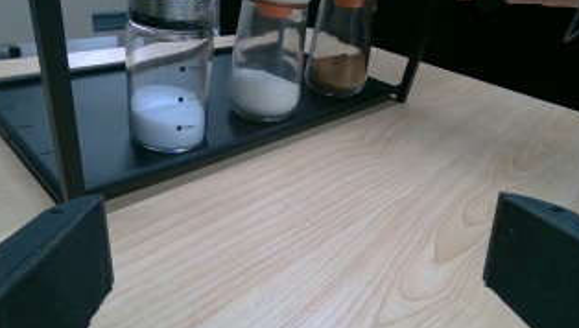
true distance the brown spice jar at <338, 46> to point <35, 105>:
33.6 centimetres.
the white-lidded jar at <270, 46> depth from viewpoint:
39.1 centimetres.
the brown spice jar at <338, 46> z-depth:
48.5 centimetres.
depth to point <4, 262>:
6.0 centimetres.
point <371, 105> distance to camera:
56.1 centimetres.
point <24, 175> vs point <35, 105> farther:
Point <35, 105>.
